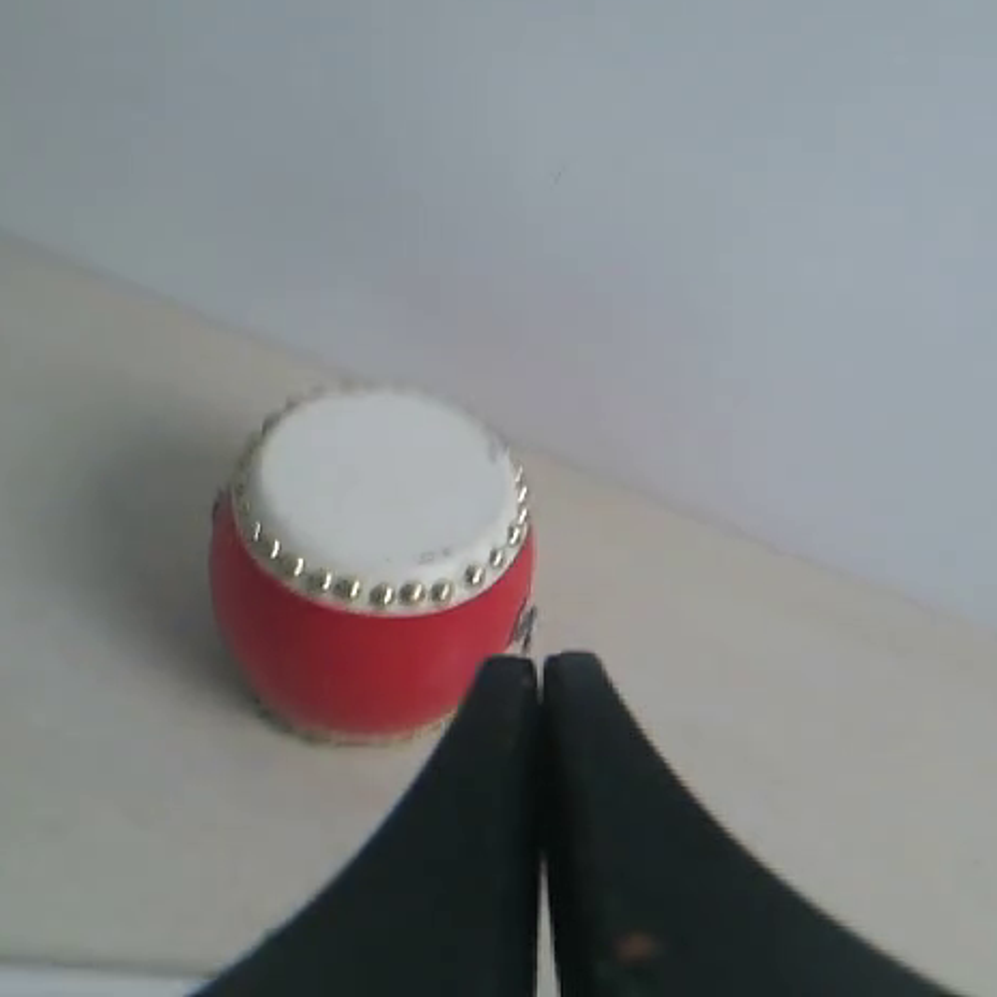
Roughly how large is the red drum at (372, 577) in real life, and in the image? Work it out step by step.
Actual size: about 15.1 cm
Edges: (372, 387), (372, 740)
Size in pixels = 740 - 387 = 353 px
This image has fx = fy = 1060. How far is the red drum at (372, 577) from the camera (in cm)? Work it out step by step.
Depth = focal length * actual size / size in pixels = 1060 * 15.1 / 353 = 45.3 cm
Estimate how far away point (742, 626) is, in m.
0.553
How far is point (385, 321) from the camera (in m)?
0.604
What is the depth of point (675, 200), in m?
0.492
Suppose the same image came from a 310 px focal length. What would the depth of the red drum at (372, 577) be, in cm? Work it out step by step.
Depth = focal length * actual size / size in pixels = 310 * 15.1 / 353 = 13.3 cm
